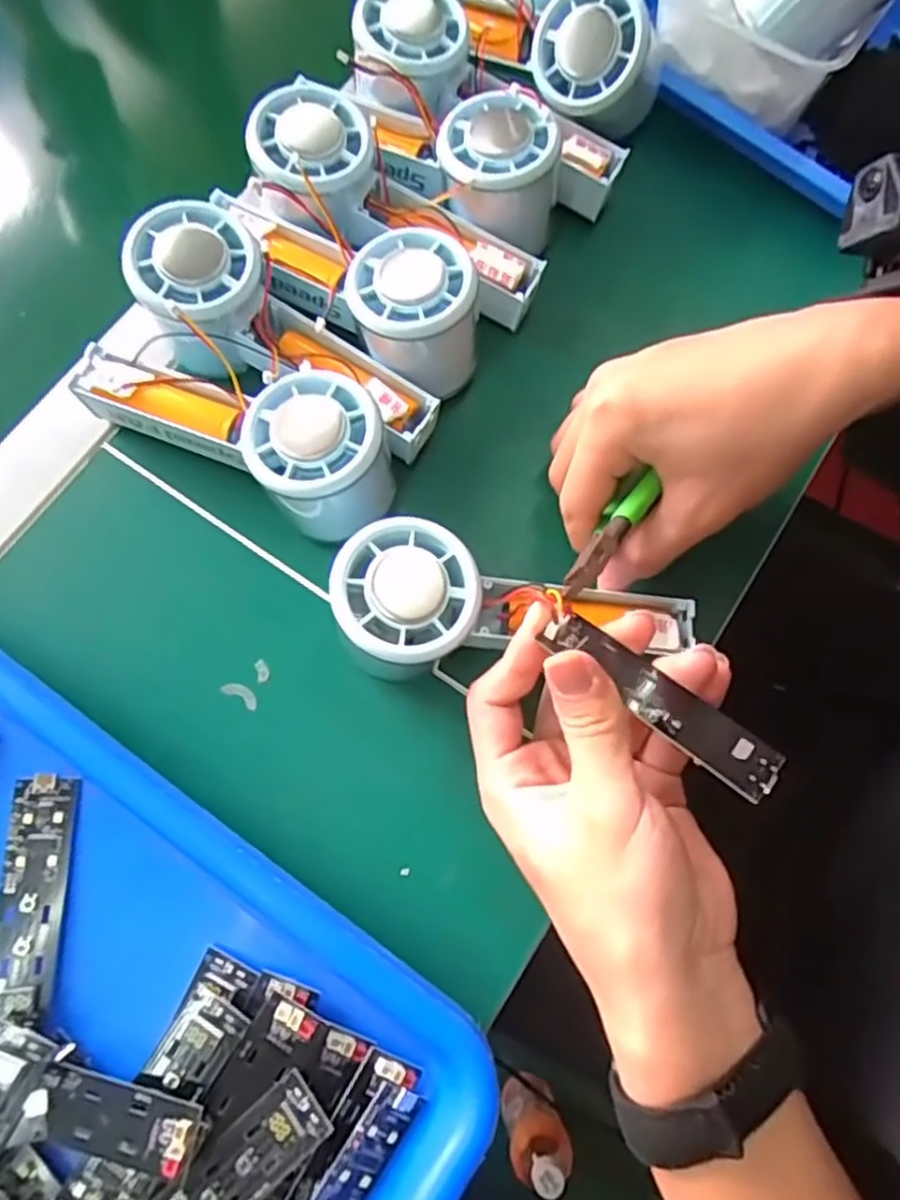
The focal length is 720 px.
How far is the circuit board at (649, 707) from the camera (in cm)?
25.2
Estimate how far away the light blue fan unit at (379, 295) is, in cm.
35.0
